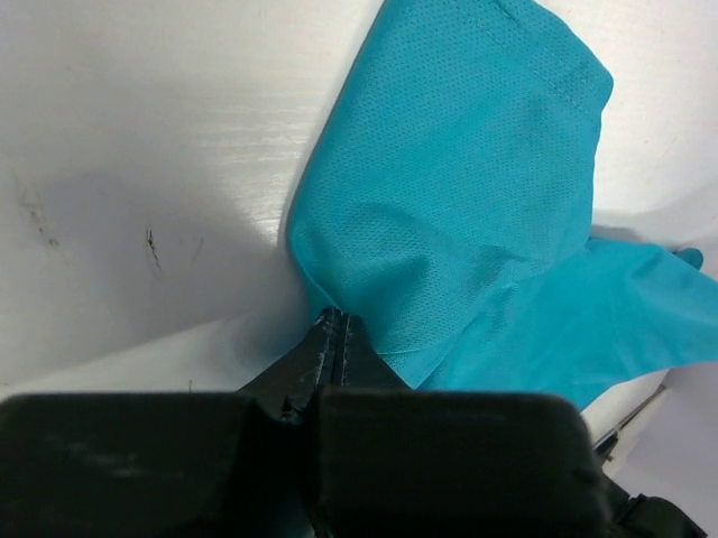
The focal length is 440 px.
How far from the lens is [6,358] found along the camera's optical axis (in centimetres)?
10.5

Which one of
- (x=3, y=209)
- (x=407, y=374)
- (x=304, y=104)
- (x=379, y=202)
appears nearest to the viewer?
(x=3, y=209)

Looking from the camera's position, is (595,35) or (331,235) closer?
(331,235)

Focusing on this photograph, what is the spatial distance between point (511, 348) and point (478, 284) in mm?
89

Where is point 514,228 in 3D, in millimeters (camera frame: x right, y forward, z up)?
(63, 179, 18)

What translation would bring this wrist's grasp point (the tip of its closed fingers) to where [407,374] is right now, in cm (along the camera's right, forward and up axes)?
(2.4, 1.5, -2.1)

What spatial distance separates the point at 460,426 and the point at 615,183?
0.919 feet

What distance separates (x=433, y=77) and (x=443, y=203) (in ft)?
0.138

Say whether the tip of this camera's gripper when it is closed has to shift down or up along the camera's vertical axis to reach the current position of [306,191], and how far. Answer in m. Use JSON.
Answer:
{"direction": "up", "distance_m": 0.041}

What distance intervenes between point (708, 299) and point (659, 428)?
26.15 inches

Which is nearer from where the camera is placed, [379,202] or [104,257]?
[104,257]

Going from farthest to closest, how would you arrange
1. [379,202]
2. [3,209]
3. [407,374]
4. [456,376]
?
[456,376], [407,374], [379,202], [3,209]

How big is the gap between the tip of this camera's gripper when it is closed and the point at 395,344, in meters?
0.021

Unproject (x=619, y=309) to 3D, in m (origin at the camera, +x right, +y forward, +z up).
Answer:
(0.184, 0.308, -0.026)

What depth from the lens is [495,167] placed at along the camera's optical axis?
163 millimetres

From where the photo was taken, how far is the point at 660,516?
1.903 feet

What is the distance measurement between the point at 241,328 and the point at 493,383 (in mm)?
159

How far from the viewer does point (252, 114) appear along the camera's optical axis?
11.3cm

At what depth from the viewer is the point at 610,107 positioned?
0.218 metres

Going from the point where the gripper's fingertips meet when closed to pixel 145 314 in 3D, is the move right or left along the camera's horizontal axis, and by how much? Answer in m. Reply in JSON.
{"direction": "left", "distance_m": 0.053}

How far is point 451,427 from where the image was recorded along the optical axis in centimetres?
3.2

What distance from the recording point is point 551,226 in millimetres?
189

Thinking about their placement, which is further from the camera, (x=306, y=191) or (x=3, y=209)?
(x=306, y=191)

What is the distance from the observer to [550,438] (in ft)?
0.104

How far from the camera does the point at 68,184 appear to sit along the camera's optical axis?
9.5cm

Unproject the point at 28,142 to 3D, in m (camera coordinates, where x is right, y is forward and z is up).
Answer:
(-0.067, 0.088, 0.026)
